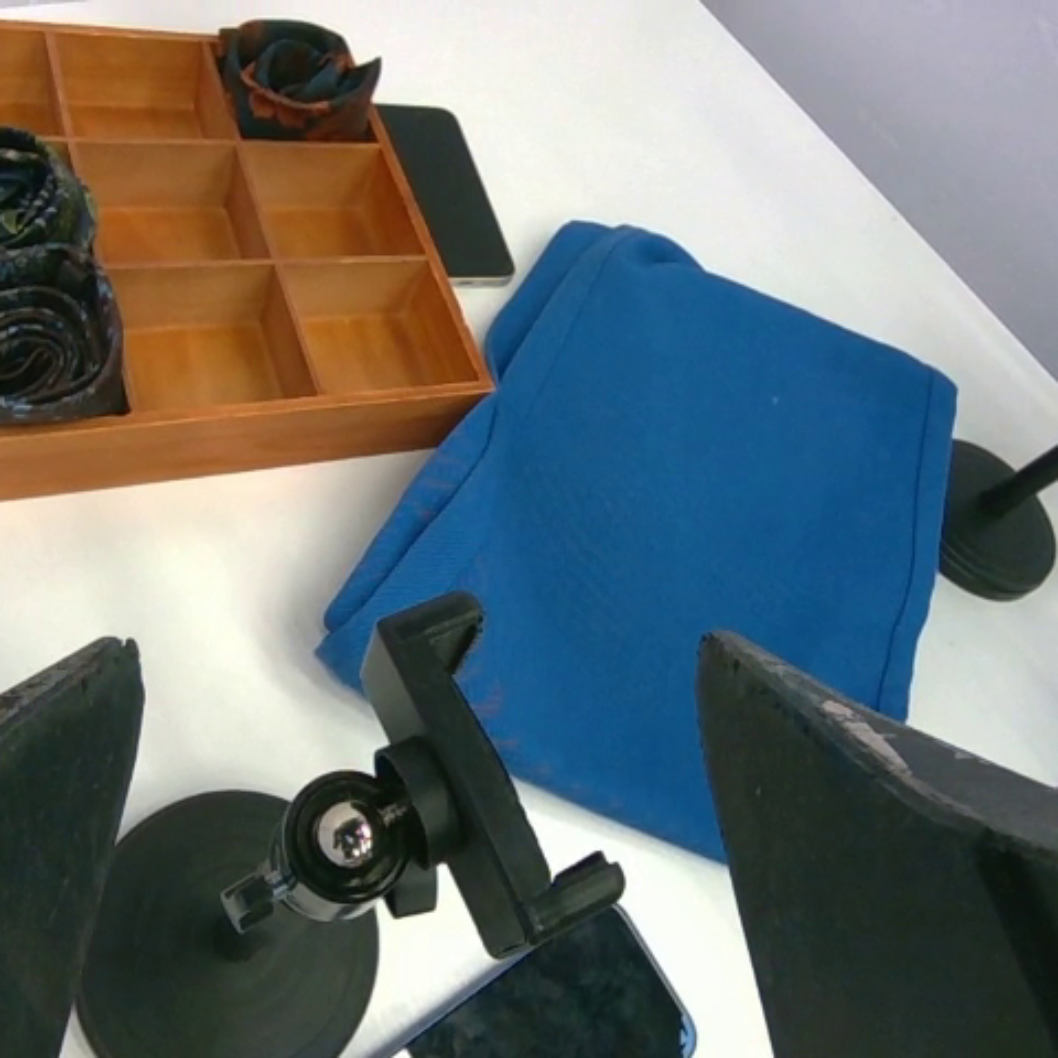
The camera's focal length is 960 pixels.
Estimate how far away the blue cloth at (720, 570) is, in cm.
49.3
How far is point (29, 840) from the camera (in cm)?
10.5
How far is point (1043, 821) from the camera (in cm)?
7.5
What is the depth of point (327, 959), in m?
0.355
